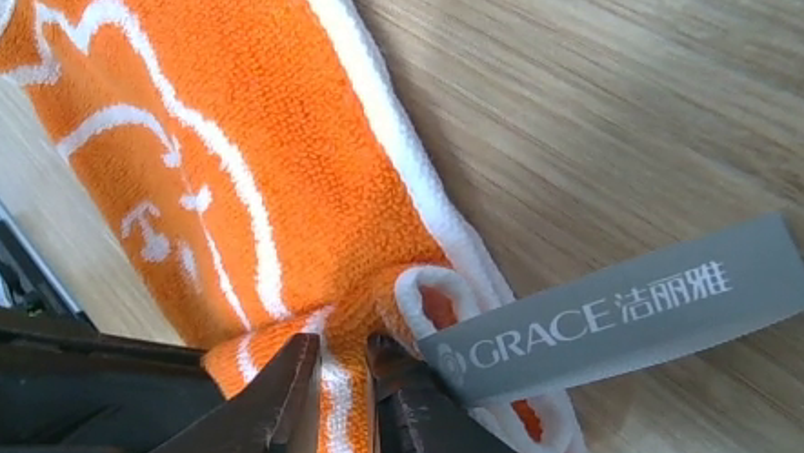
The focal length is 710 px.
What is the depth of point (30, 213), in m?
0.431
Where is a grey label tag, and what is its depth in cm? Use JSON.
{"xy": [686, 297], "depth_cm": 9.3}
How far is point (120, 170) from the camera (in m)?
0.213
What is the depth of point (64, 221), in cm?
37.0
